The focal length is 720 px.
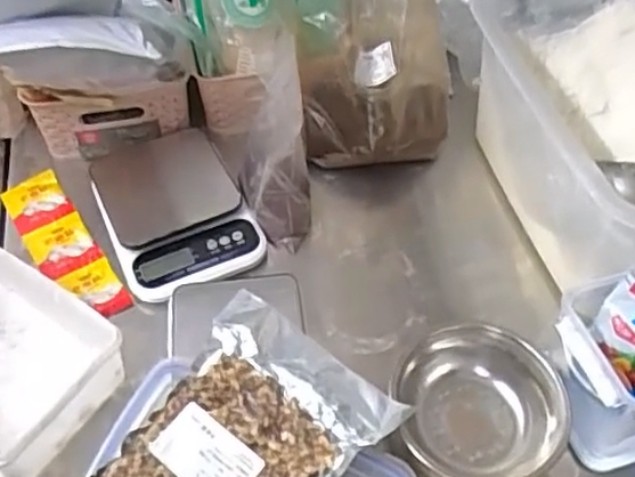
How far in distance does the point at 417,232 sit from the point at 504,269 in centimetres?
10.3

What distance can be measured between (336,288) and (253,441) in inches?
8.58

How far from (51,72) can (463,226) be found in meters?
0.45

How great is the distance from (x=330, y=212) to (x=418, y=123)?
0.14 m

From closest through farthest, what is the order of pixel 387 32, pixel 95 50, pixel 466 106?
pixel 95 50 < pixel 387 32 < pixel 466 106

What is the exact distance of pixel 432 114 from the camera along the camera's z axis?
30.48 inches

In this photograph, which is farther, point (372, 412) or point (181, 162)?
point (181, 162)

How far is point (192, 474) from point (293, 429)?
0.08 meters

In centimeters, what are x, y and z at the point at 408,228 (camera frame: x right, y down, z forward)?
(10.0, -1.2, 79.6)

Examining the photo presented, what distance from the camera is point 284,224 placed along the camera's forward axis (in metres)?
0.72

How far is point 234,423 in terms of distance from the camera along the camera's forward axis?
57.2 centimetres

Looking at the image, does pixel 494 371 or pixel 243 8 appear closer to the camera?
pixel 494 371

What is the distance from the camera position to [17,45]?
598mm

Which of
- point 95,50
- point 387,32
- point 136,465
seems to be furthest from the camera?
point 387,32

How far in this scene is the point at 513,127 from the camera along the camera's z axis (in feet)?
2.33

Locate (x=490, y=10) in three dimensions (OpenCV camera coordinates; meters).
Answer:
(0.177, -0.232, 0.729)

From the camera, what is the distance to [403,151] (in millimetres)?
784

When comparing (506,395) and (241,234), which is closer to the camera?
(506,395)

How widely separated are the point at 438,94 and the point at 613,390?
354 millimetres

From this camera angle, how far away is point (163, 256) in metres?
0.73

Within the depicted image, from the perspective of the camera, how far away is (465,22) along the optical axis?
80.2 centimetres

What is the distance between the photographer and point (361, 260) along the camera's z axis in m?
0.74

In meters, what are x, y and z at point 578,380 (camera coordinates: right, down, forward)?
(0.220, 0.118, 0.626)
